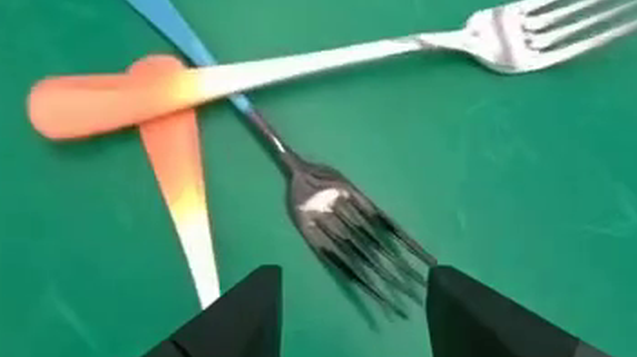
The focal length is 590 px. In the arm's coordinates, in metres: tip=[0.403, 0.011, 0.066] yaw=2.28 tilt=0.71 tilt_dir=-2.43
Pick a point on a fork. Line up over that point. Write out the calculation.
Fork: at (532, 33)
Spot straight below the gripper: (337, 330)
Gap right in the picture: about 0.068 m
Gap up in the picture: about 0.099 m
Picture right, in the arm's axes = (cos(yaw), sin(yaw)) = (cos(2.28), sin(2.28)) = (-0.651, 0.759)
Picture up, in the arm's axes = (-sin(yaw), cos(yaw)) = (-0.759, -0.651)
Move = gap right * picture right + gap up * picture up = 0.068 * (-0.651, 0.759) + 0.099 * (-0.759, -0.651) = (-0.119, -0.013) m
Target = tip + move = (0.403, 0.011) + (-0.119, -0.013) = (0.284, -0.002) m
Length of the move = sqrt((-0.119)^2 + (-0.013)^2) = 0.120 m
Lined up before the move (within 0.02 m)? 0.120 >= 0.02, so no
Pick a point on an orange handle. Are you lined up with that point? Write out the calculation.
Orange handle: at (80, 106)
Spot straight below the gripper: (337, 330)
Gap right in the picture: about -0.078 m
Gap up in the picture: about 0.064 m
Picture right, in the arm's axes = (cos(yaw), sin(yaw)) = (cos(2.28), sin(2.28)) = (-0.651, 0.759)
Picture up, in the arm's axes = (-sin(yaw), cos(yaw)) = (-0.759, -0.651)
Move = gap right * picture right + gap up * picture up = -0.078 * (-0.651, 0.759) + 0.064 * (-0.759, -0.651) = (0.002, -0.101) m
Target = tip + move = (0.403, 0.011) + (0.002, -0.101) = (0.405, -0.090) m
Length of the move = sqrt(0.002^2 + (-0.101)^2) = 0.101 m
Lined up (within 0.02 m)? 0.101 >= 0.02, so no
